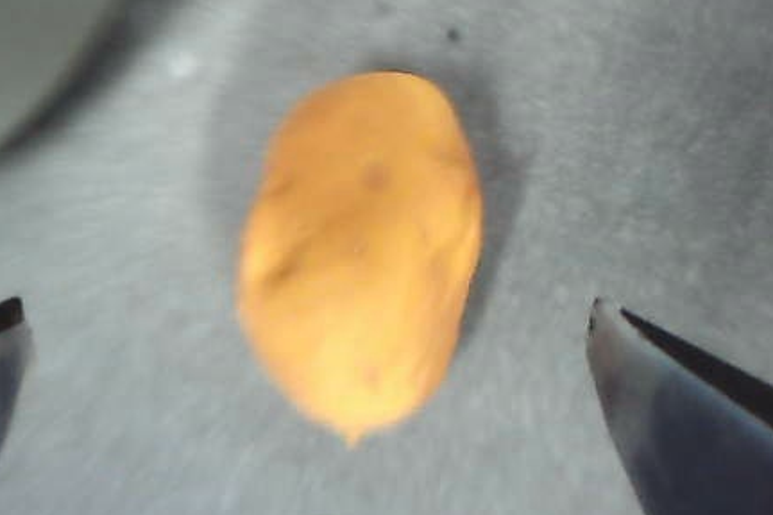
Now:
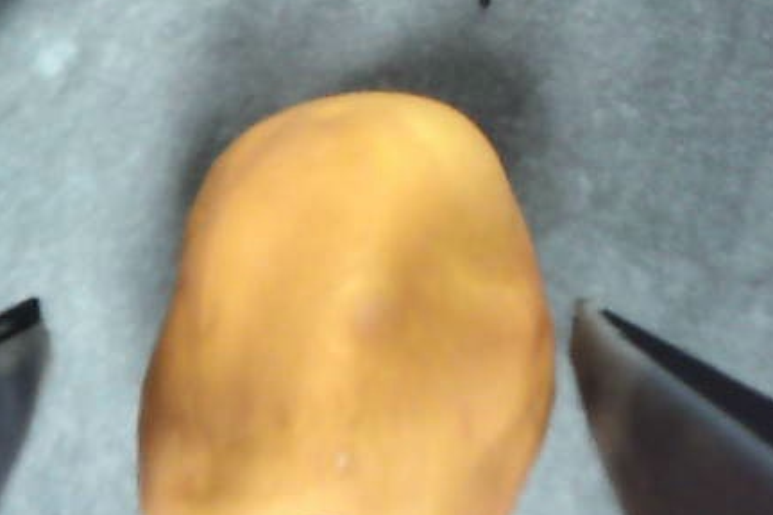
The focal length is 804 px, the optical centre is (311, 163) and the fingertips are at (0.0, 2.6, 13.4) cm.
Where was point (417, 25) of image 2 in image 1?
[410, 50]
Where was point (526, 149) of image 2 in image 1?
[478, 126]
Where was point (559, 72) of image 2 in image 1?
[499, 80]
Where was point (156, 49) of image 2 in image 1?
[247, 62]
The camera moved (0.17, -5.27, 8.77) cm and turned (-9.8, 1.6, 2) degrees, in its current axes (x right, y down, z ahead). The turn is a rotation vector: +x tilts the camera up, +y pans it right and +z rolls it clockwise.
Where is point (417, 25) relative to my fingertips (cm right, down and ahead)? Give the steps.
Same point in image 1: (410, 50)
Lens distortion: small
With the camera's turn undone = (410, 50) rotated by (9.8, -1.6, -2) degrees = (384, -98)
Disparity in y = -98 - 25 = -123 px
Pixels from centre = -98 - 163 = -261 px
Depth = (focal length * move down - pixels from centre * move ahead) / disparity = (804 * (-5.27) - (-261) * 8.77) / (-123) = (-4237.08 - (-2288.97)) / (-123) = -1948.11 / (-123) = 15.8 cm
Right of the camera = (x - centre x) * depth / focal length = (417 - 311) * 15.8 / 804 = 2.1 cm
Down from the camera = (y - centre y) * depth / focal length = (25 - 163) * 15.8 / 804 = -2.7 cm
Offset = (right, down, depth) - fingertips = (2.1, -2.7, 15.8) - (0.0, 2.6, 13.4) = (2.1, -5.3, 2.4) cm
Between the fingers? no
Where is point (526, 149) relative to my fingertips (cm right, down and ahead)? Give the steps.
Same point in image 1: (478, 126)
Lens distortion: small
With the camera's turn undone = (478, 126) rotated by (9.8, -1.6, -2) degrees = (454, -19)
Disparity in y = -19 - 149 = -168 px
Pixels from centre = -19 - 163 = -182 px
Depth = (focal length * move down - pixels from centre * move ahead) / disparity = (804 * (-5.27) - (-182) * 8.77) / (-168) = (-4237.08 - (-1596.14)) / (-168) = -2640.94 / (-168) = 15.7 cm
Right of the camera = (x - centre x) * depth / focal length = (526 - 311) * 15.7 / 804 = 4.2 cm
Down from the camera = (y - centre y) * depth / focal length = (149 - 163) * 15.7 / 804 = -0.3 cm
Offset = (right, down, depth) - fingertips = (4.2, -0.3, 15.7) - (0.0, 2.6, 13.4) = (4.2, -2.9, 2.3) cm
Between the fingers? no
